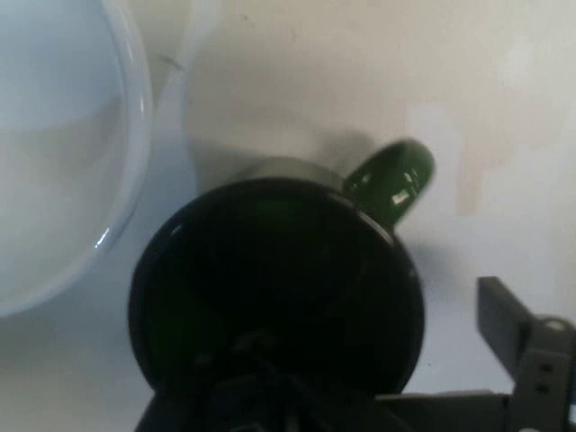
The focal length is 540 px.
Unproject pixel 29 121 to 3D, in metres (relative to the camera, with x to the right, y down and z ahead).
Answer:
(-0.104, -0.037, 0.219)

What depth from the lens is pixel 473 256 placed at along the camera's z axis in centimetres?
23.6

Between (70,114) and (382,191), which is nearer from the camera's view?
(382,191)

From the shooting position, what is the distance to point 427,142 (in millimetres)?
223

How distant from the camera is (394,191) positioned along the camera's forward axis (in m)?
0.188

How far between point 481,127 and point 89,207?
161 mm

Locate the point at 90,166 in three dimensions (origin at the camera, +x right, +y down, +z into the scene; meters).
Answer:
(-0.080, -0.020, 0.221)

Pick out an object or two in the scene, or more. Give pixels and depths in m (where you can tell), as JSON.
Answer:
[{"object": "pale blue-white bowl", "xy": [54, 153], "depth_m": 0.221}, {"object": "dark green glazed ceramic mug", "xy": [280, 288]}]

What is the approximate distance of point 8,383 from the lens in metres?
0.258

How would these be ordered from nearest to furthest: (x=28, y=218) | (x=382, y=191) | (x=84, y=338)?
(x=382, y=191) < (x=28, y=218) < (x=84, y=338)

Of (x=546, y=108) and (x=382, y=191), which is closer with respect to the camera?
(x=382, y=191)

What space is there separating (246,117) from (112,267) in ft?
0.294

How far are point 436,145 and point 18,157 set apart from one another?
169mm

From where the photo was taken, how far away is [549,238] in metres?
0.233

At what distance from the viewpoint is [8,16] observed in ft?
0.681

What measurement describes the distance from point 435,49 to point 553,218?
8.7 centimetres

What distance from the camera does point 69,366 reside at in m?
0.255

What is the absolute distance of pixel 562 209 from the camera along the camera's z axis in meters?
0.230
